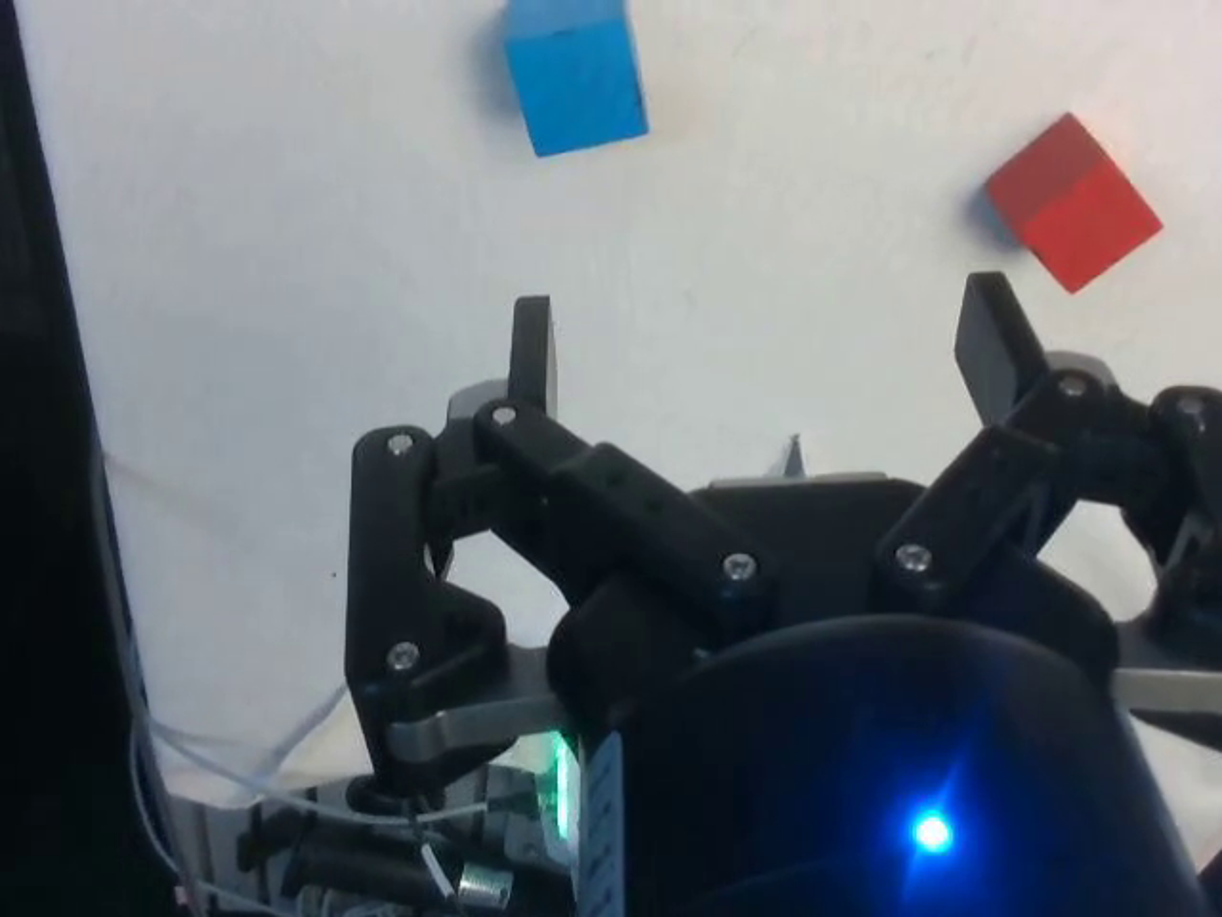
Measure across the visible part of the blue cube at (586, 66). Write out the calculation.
Actual size ≈ 4.9 cm
Endpoints: (514, 81), (634, 57)
Size in pixels = √((634 - 514)² + (81 - 57)²) = 122 px
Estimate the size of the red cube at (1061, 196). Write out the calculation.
Actual size ≈ 6.6 cm
Endpoints: (1024, 150), (1115, 261)
Size in pixels = √((1115 - 1024)² + (261 - 150)²) = 144 px
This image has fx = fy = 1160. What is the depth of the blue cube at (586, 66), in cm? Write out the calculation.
Depth = focal length × actual size / size in pixels = 1160 × 4.9 / 122 = 46.6 cm
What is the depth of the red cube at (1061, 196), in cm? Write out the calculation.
Depth = focal length × actual size / size in pixels = 1160 × 6.6 / 144 = 53.2 cm
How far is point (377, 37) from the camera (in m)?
0.504
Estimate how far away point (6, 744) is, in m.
0.811
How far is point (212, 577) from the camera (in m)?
0.704
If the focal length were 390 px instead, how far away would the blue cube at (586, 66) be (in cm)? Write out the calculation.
Depth = focal length × actual size / size in pixels = 390 × 4.9 / 122 = 15.7 cm
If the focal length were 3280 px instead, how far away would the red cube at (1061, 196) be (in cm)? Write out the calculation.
Depth = focal length × actual size / size in pixels = 3280 × 6.6 / 144 = 150.3 cm
